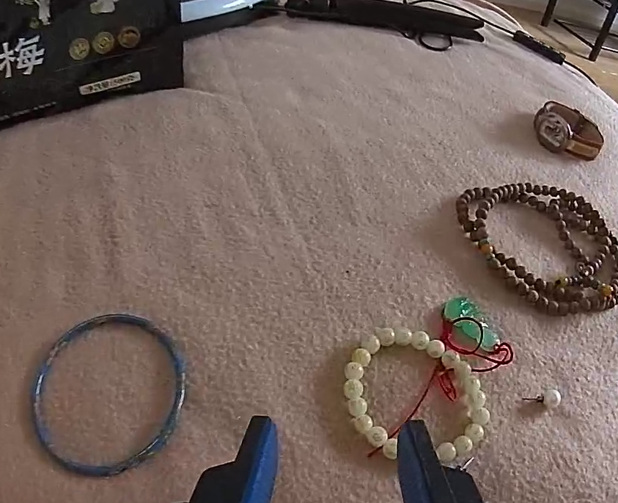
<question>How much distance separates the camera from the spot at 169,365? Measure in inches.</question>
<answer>~7.0 inches</answer>
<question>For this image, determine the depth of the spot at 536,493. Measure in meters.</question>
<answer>~0.148 meters</answer>
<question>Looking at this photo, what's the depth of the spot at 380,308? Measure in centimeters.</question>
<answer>~20.1 centimeters</answer>
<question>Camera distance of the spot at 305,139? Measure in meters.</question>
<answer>~0.283 meters</answer>
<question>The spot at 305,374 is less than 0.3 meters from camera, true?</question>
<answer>yes</answer>
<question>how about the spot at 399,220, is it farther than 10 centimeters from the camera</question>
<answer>yes</answer>
